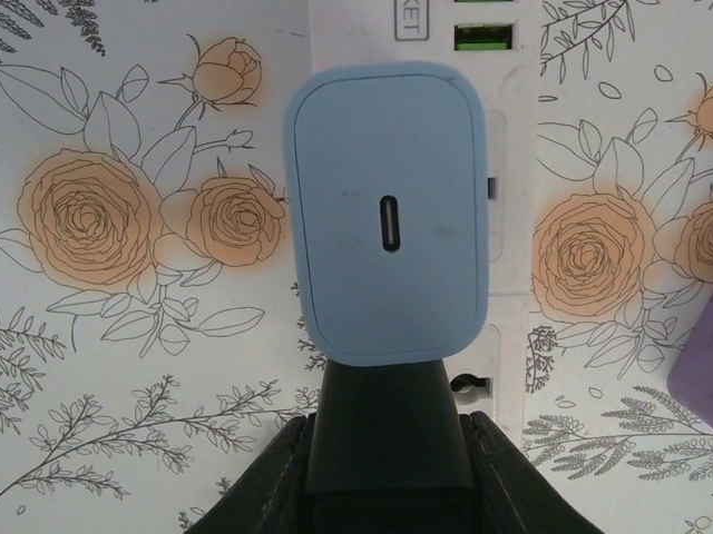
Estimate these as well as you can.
Compare the depth of the surface at 12,86 and the surface at 426,295. Which is farther? Answer in a sentence.
Answer: It would be the surface at 12,86.
Compare the depth of the surface at 427,50 and the surface at 562,255. Which is farther? Answer in a sentence.
Answer: It would be the surface at 562,255.
I'd like the distance from the camera to the surface at 663,275. Answer in a sentence.
Answer: I'd say 144 millimeters.
Tell me the distance from the camera to the surface at 23,401. Answer in a sentence.
Answer: I'd say 155 millimeters.
Checking: how far is the surface at 689,206 from my camera right now? Tell me briefly.
Answer: 138 millimeters.
